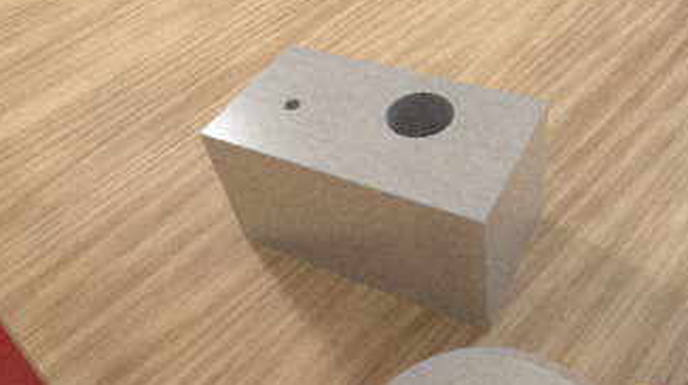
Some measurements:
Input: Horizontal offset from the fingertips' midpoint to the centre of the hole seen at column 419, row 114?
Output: 15cm
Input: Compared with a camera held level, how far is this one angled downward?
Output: 46°
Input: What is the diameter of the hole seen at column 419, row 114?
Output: 3cm
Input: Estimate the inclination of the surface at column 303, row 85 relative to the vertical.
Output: 90°
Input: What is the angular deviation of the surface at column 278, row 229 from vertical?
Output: 0°
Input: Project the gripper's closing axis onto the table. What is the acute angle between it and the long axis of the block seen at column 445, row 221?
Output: 28°
